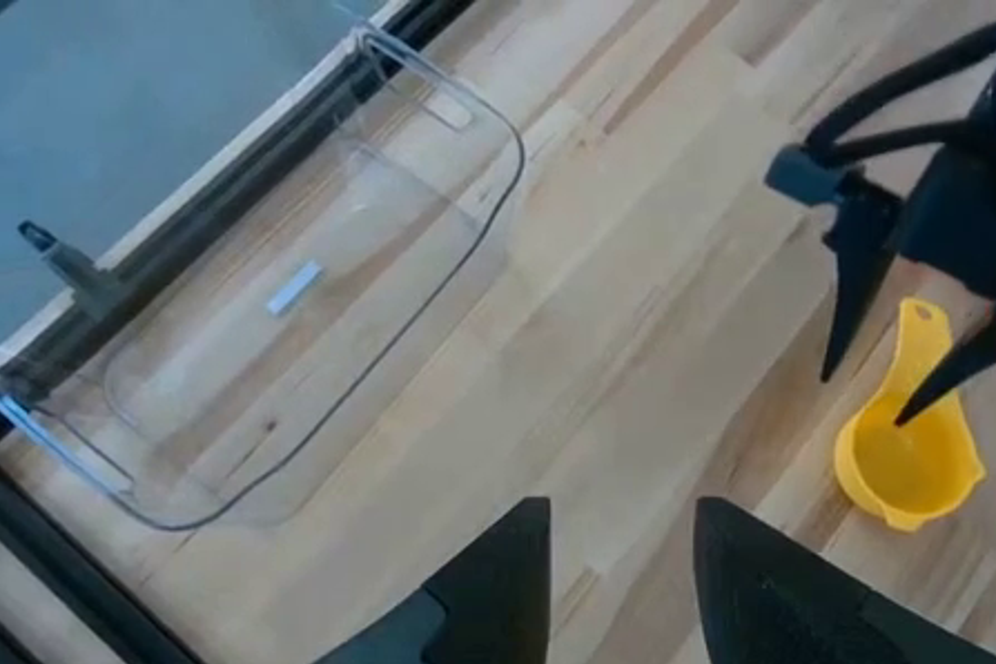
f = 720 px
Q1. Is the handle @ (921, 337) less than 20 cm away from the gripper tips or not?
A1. no

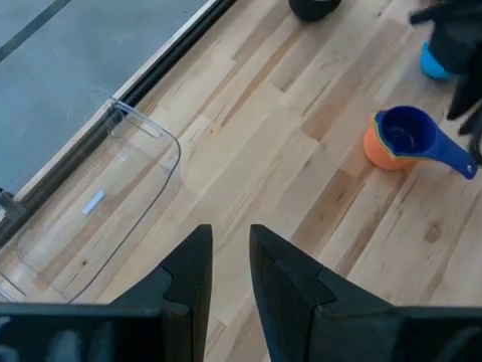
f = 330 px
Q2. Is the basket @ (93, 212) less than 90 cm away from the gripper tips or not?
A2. yes

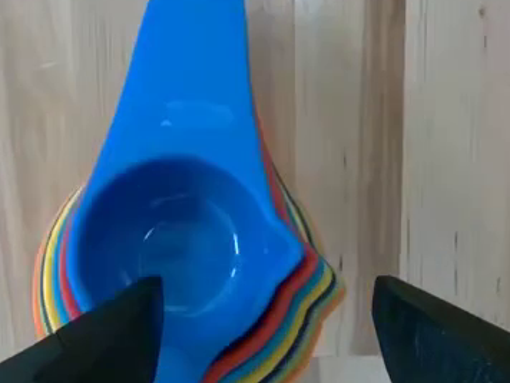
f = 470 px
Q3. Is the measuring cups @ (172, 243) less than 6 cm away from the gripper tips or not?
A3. yes

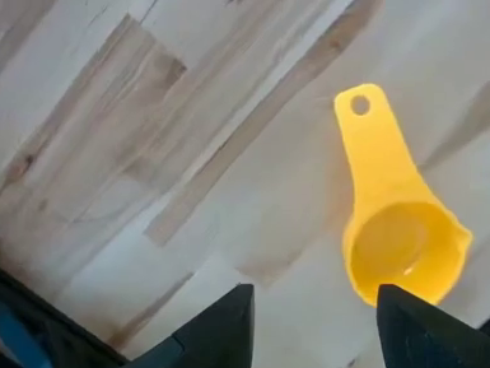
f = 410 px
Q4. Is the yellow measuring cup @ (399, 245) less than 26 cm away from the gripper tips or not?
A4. yes

